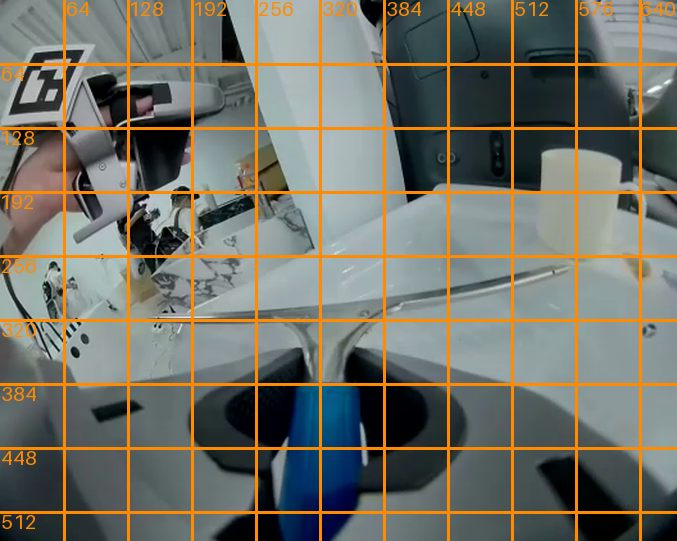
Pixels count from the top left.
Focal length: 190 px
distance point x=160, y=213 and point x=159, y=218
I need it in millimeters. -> Approx. 78 mm
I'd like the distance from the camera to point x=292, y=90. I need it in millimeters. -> Approx. 248 mm
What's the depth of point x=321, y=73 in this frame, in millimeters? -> Approx. 254 mm
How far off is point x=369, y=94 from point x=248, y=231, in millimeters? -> Approx. 429 mm
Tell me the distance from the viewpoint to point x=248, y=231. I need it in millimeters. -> Approx. 450 mm
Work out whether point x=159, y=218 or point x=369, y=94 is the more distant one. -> Point x=159, y=218
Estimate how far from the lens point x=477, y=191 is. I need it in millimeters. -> Approx. 264 mm
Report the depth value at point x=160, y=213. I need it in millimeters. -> Approx. 2108 mm
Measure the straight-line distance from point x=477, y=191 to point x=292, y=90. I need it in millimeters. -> Approx. 359 mm
